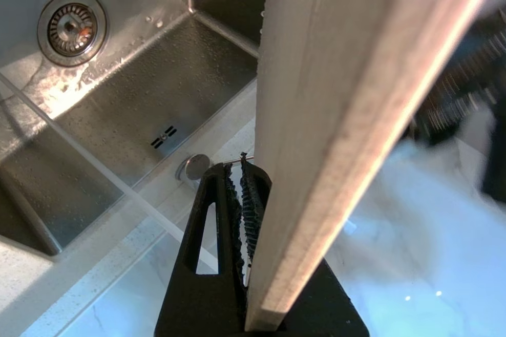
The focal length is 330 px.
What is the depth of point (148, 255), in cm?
57.2
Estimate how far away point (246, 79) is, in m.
0.596
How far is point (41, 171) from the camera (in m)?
0.539
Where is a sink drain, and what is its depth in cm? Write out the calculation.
Pixel: (72, 26)
Edges: (37, 33), (105, 33)
Span in the image = 105 − 37 = 68 px
Physical span ≈ 10.7 cm
Depth = focal length × physical span / span in the image = 330 × 10.7 / 68 = 51.9 cm
